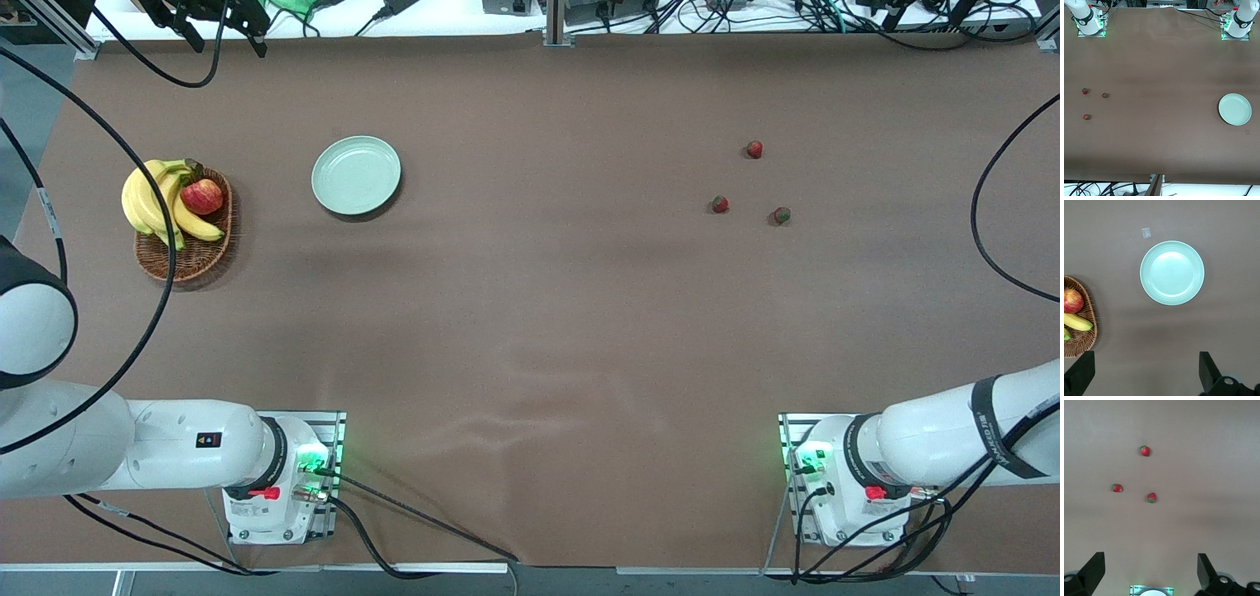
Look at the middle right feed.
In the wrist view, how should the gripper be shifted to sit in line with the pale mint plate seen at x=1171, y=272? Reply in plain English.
It needs 51 mm to the right and 76 mm up.
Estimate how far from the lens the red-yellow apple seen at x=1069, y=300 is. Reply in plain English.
527 mm or so.
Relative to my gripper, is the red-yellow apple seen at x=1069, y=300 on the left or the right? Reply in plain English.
Hmm, left.
